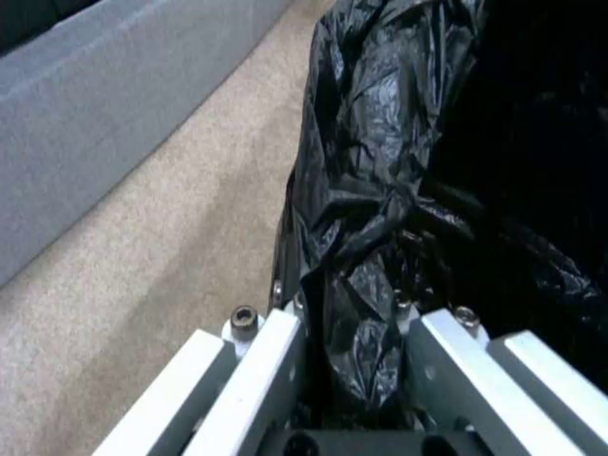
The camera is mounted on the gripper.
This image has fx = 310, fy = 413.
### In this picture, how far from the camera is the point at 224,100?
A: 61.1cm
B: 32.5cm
A

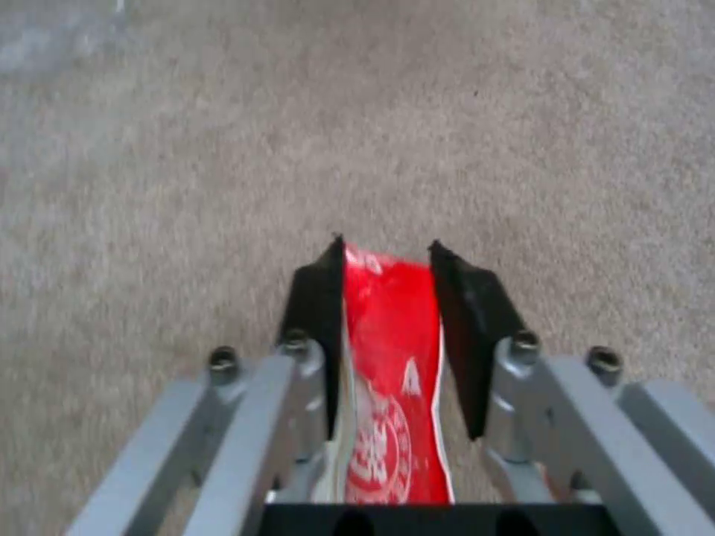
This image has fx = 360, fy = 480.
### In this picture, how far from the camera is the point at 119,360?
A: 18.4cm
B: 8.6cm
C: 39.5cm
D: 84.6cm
A

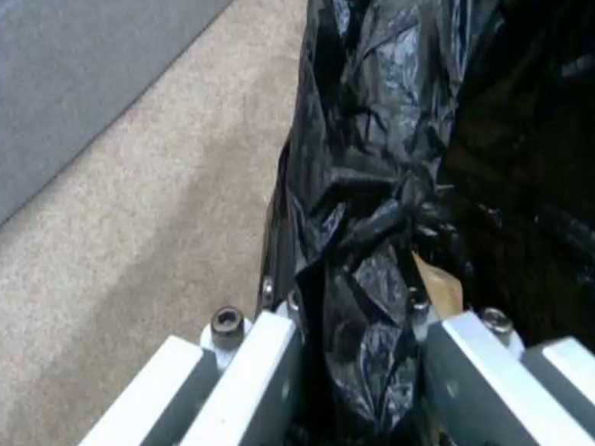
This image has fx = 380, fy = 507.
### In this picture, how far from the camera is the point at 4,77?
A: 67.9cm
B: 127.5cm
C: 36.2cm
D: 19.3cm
C

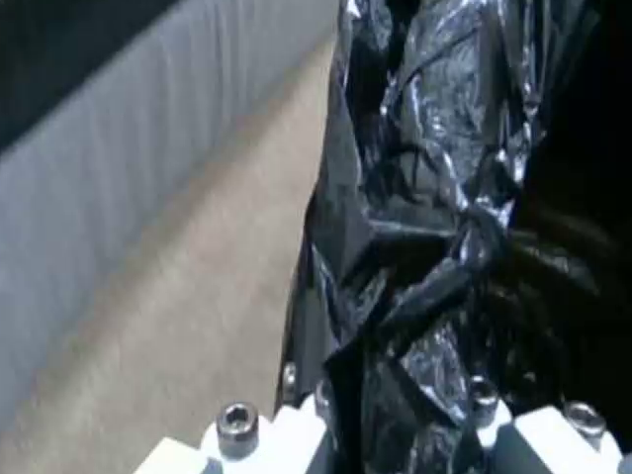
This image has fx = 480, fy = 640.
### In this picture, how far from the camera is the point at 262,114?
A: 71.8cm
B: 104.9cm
A

